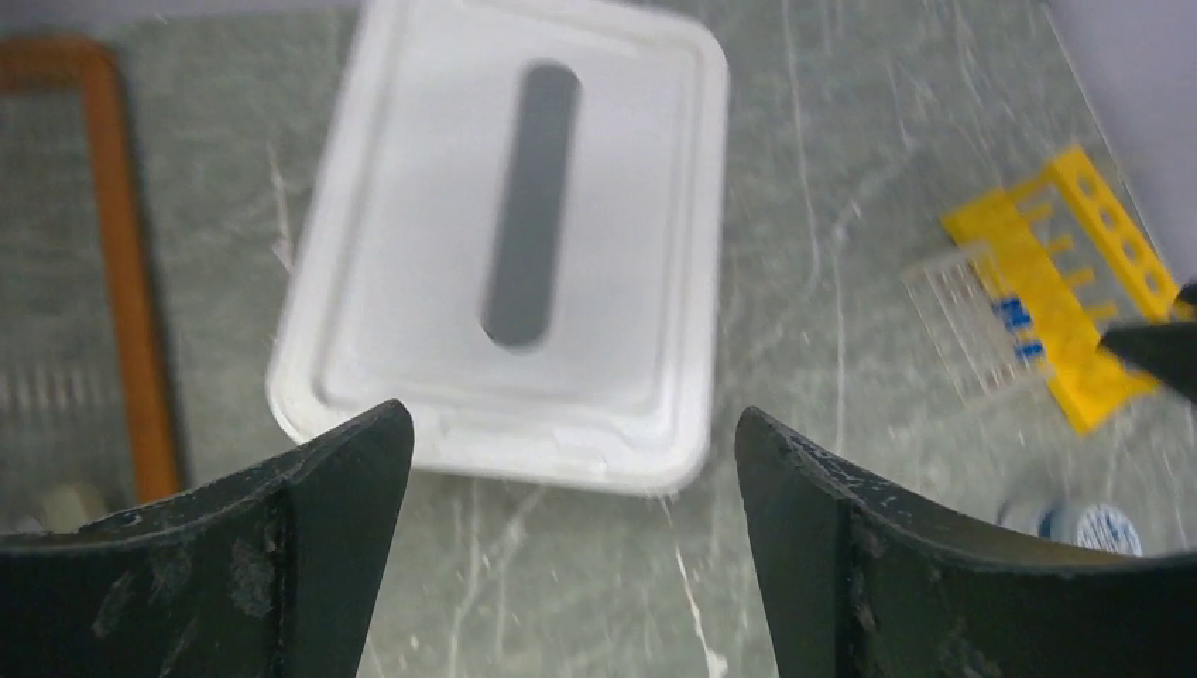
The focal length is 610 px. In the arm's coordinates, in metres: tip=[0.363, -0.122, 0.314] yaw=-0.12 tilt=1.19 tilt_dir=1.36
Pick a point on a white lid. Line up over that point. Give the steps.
White lid: pixel (508, 95)
Spot straight below the gripper: (513, 467)
Gap right in the picture: about -0.014 m
Gap up in the picture: about 0.200 m
Picture right, in the arm's axes = (cos(yaw), sin(yaw)) = (cos(-0.12), sin(-0.12)) = (0.993, -0.120)
Picture up, in the arm's axes = (-sin(yaw), cos(yaw)) = (0.120, 0.993)
Move = gap right * picture right + gap up * picture up = -0.014 * (0.993, -0.120) + 0.200 * (0.120, 0.993) = (0.010, 0.200) m
Goal = tip + move = (0.363, -0.122) + (0.010, 0.200) = (0.373, 0.078) m
Distance to move = sqrt(0.010^2 + 0.200^2) = 0.200 m
Lined up before the move (within 0.02 m)? 0.200 >= 0.02, so no
